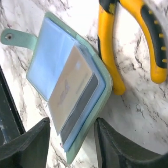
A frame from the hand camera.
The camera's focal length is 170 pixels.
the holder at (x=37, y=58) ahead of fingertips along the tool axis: 113 mm.
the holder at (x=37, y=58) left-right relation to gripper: Left.
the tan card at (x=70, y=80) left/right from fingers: Left 4 mm.
